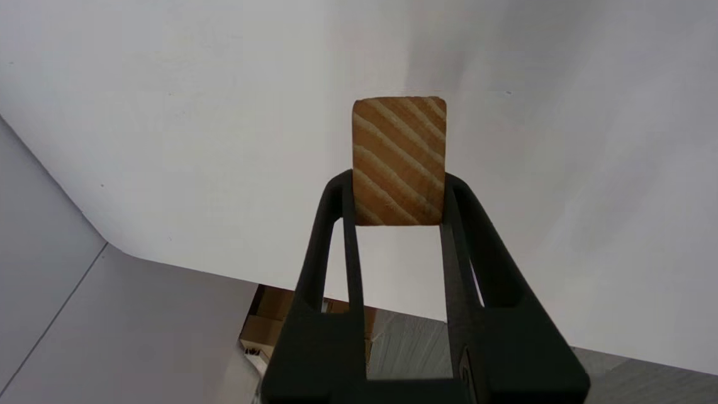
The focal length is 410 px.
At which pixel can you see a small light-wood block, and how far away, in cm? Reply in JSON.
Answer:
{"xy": [398, 160], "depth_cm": 10.8}

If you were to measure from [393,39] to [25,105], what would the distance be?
0.813ft

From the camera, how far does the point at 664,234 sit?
0.737 ft

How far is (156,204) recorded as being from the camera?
0.323 meters

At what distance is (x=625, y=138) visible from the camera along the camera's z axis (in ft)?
0.606

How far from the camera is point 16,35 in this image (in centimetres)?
22.2

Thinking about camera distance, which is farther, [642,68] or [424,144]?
[642,68]

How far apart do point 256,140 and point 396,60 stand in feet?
0.336

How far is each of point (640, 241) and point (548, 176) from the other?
0.259 feet

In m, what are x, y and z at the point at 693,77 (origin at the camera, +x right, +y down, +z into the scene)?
(0.133, -0.050, 0.156)

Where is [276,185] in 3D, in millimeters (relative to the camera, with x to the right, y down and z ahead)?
(-55, -11, 271)

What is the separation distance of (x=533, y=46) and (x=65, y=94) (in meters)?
0.264

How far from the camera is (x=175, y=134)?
255mm

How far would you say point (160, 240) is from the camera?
1.215 ft

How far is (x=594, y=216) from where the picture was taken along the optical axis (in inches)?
8.94

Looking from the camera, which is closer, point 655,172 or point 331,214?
point 331,214

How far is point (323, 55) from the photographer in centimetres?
18.8

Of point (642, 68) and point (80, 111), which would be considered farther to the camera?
point (80, 111)
